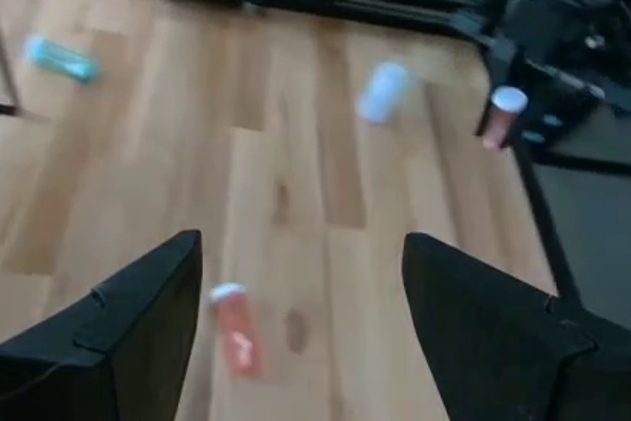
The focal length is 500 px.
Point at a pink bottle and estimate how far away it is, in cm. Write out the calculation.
Position in the image: (233, 342)
Opposite edges: (225, 282), (247, 377)
Span in the image = sqrt((247 - 225)**2 + (377 - 282)**2) = 98 px
Real span ~ 7.2 cm
Distance from the camera = focal length * real span / span in the image = 500 * 7.2 / 98 = 36.7 cm
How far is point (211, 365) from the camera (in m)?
0.37
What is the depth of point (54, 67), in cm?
50.0
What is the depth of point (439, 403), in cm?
38.0
